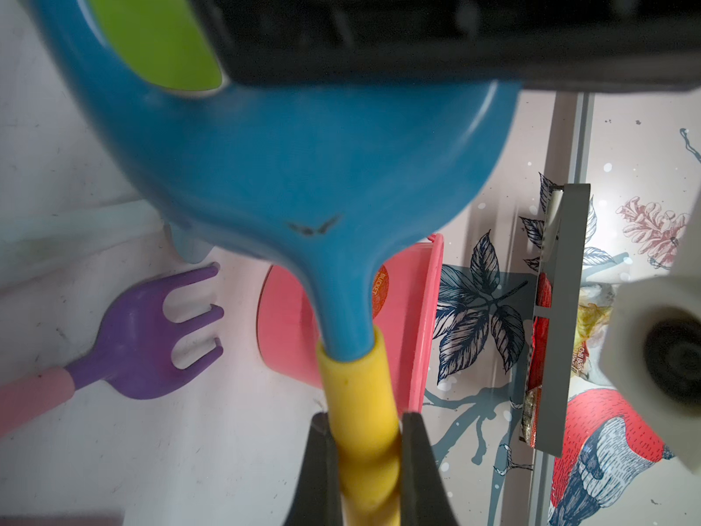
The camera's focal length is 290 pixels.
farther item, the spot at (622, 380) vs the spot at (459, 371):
the spot at (459, 371)
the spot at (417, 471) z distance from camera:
0.068 m
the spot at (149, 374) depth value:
0.194 m
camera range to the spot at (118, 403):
0.202 m
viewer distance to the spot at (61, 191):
0.160 m
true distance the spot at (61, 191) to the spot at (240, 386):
0.219 m
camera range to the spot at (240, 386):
0.316 m
